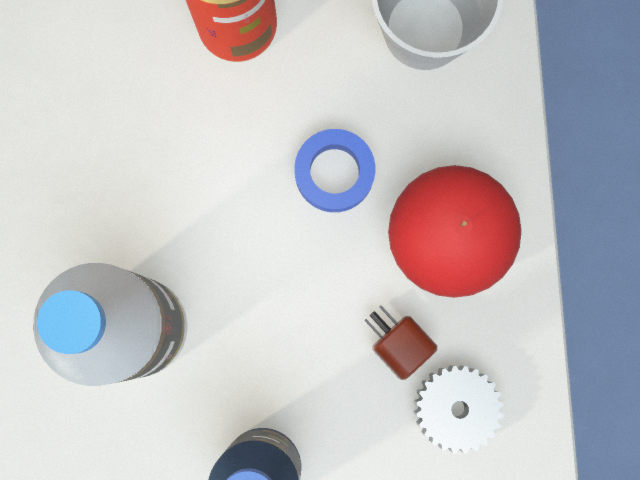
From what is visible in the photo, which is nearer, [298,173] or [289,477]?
[289,477]

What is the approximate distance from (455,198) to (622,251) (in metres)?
0.839

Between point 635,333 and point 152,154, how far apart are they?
2.892ft

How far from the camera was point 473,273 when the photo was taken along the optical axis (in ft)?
2.140

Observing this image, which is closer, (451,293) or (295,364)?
(451,293)

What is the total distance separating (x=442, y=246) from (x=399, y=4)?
0.182 meters

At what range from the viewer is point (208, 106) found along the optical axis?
728 mm

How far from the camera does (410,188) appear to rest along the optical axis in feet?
2.197

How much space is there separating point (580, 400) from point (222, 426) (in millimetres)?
809

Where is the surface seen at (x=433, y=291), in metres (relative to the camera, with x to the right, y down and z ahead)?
(0.069, 0.032, 0.672)

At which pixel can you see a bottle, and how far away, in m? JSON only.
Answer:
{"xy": [108, 325], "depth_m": 0.541}

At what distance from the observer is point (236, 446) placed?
60.3 cm

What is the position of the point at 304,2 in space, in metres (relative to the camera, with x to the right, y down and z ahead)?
(-0.010, -0.159, 0.735)

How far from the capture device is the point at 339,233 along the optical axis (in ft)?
2.365

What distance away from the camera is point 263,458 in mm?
589

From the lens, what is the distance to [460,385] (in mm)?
689

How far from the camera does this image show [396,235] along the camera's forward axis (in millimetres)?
666

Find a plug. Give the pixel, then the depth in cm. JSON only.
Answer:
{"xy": [402, 344], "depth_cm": 67.7}
